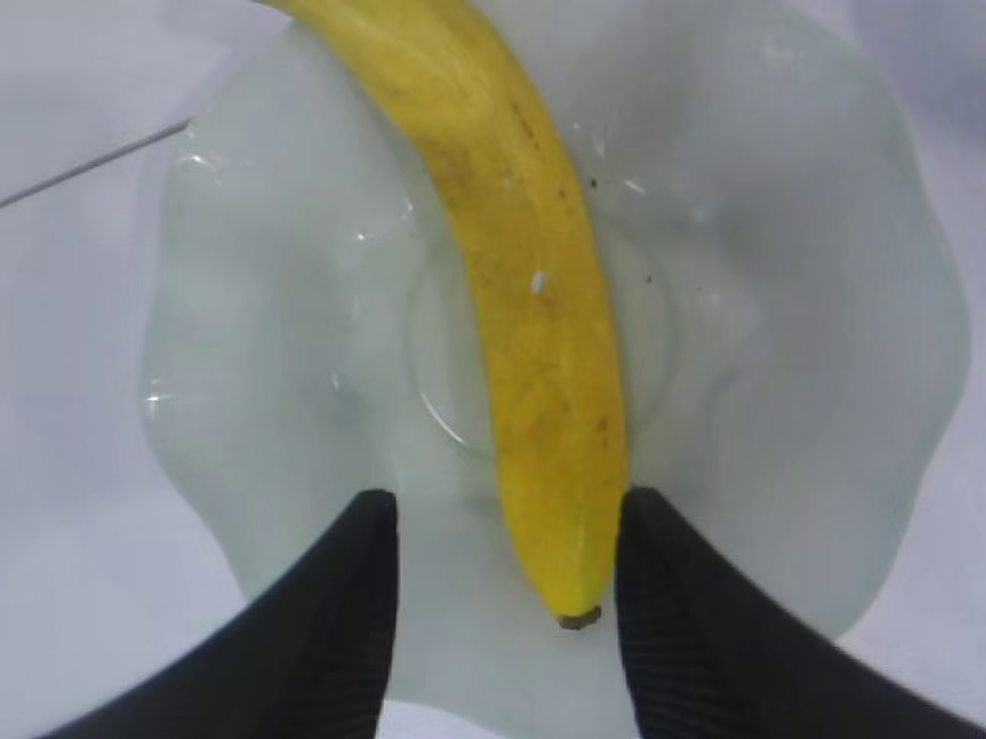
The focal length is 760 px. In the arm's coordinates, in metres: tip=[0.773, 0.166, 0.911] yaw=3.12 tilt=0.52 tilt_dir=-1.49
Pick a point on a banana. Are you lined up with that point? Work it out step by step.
Banana: at (429, 60)
Going straight down, the gripper lands at: (521, 505)
Gap right in the image ≈ -0.025 m
Gap up in the image ≈ 0.116 m
Image right, in the arm's axes = (cos(yaw), sin(yaw)) = (cos(3.12), sin(3.12)) = (-1.000, 0.022)
Image up, in the arm's axes = (-sin(yaw), cos(yaw)) = (-0.022, -1.000)
Move = gap right * image right + gap up * image up = -0.025 * (-1.000, 0.022) + 0.116 * (-0.022, -1.000) = (0.022, -0.117) m
Target = tip + move = (0.773, 0.166) + (0.022, -0.117) = (0.795, 0.049) m
Length of the move = sqrt(0.022^2 + (-0.117)^2) = 0.119 m
Lined up (within 0.02 m)? 0.119 >= 0.02, so no
